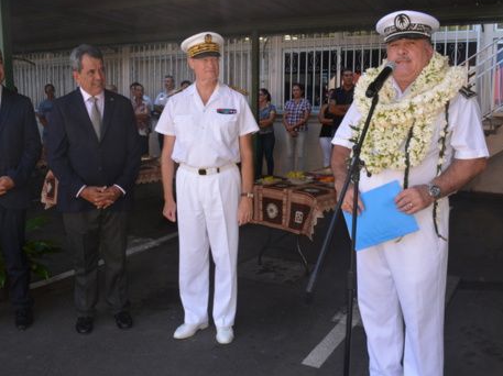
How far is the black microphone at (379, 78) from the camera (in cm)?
216.2
